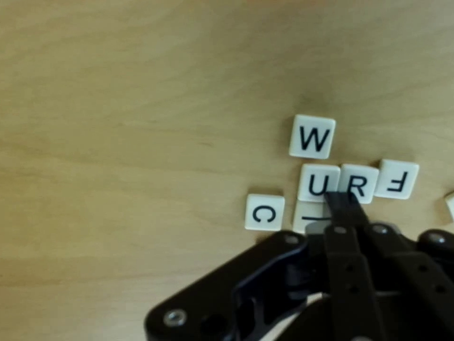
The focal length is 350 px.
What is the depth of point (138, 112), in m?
0.149
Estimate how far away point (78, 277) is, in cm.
18.4
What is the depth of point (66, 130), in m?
0.151
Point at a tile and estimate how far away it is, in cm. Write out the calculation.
Position in the image: (313, 128)
Edge pixels: (309, 158), (315, 116)
Span in the image = √((315 − 309)² + (158 − 116)²) = 42 px
Physical span ≈ 1.9 cm
Depth = focal length × physical span ÷ span in the image = 350 × 1.9 ÷ 42 = 15.8 cm
